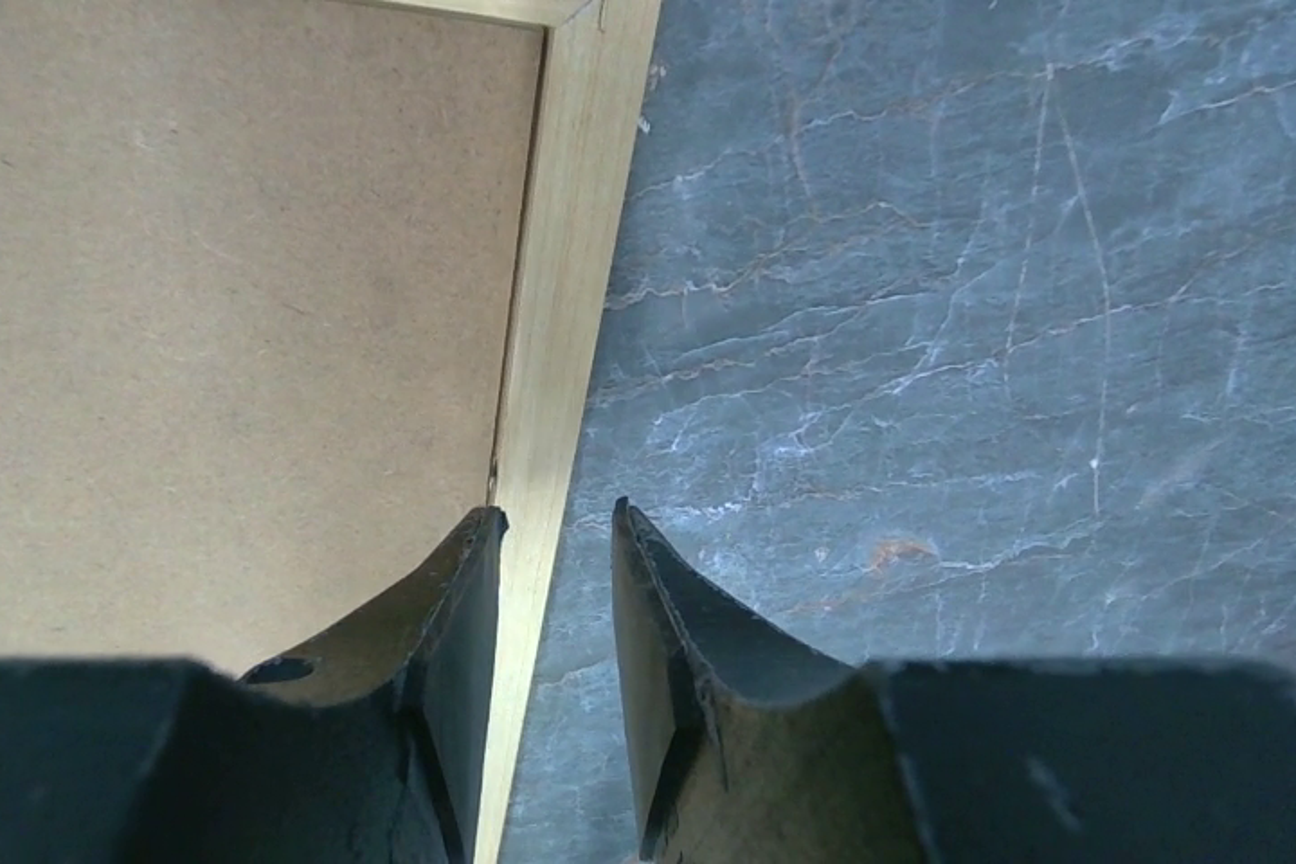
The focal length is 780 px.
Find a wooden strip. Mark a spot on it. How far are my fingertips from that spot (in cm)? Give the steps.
Where the fingertips would meet: at (554, 522), depth ≈ 15.0 cm
Wooden strip: at (602, 44), depth ≈ 12.1 cm
Forward = object depth − fingertip depth = 12.1 − 15.0 = -2.9 cm
Right of the fingertips ≈ 0.8 cm
Down from the fingertips ≈ -7.8 cm
Total distance = √(forward² + right² + down²) = √((-2.9)² + 0.8² + (-7.8)²) = 8.4 cm
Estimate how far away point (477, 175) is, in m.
0.14
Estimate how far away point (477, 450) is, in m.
0.17
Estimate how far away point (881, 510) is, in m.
0.20
